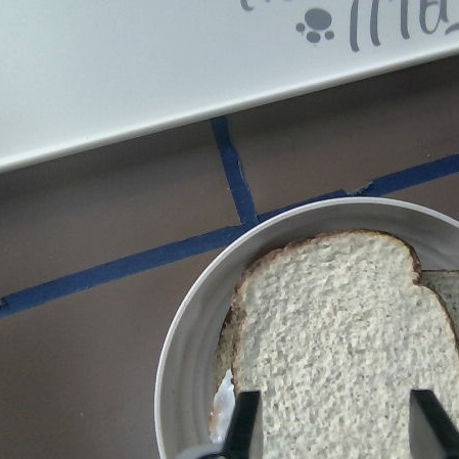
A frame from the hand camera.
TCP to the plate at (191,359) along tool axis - 7.4 centimeters
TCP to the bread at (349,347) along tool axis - 5.4 centimeters
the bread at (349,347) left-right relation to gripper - Right
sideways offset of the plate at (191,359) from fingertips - Left by 6.5 centimeters
